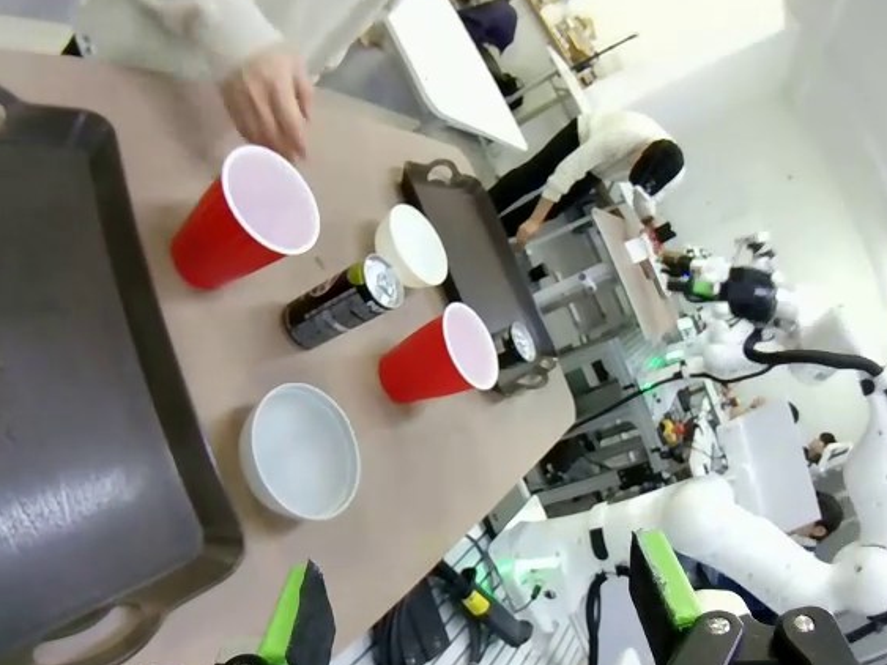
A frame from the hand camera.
**Quick one: is the dark can at 364,292 under 80 mm wide? Return a boolean.**
True

**How far is the white bowl at 298,442 from the red cup at 224,246?**
182 mm

**Okay, and how long is the dark can at 364,292?**
113 mm

**Say which is nearer to the lens: the red cup at 224,246 or the dark can at 364,292.**
The red cup

